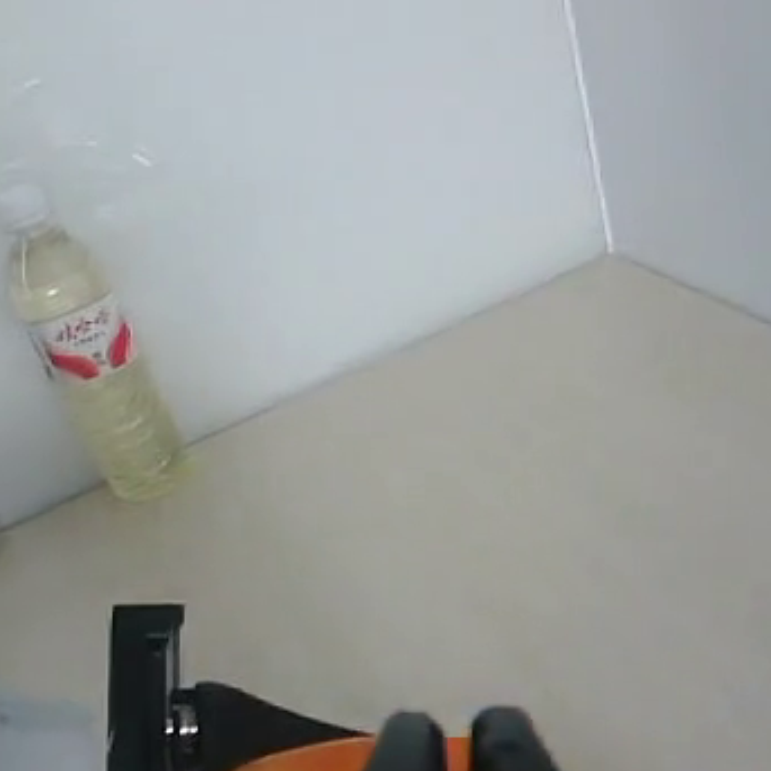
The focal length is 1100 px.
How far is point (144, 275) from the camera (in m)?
0.793
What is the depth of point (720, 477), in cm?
69.2
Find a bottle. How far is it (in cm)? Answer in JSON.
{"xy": [64, 297], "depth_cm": 72.0}
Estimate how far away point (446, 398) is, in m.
0.874
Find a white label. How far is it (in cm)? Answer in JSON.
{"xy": [84, 347], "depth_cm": 73.6}
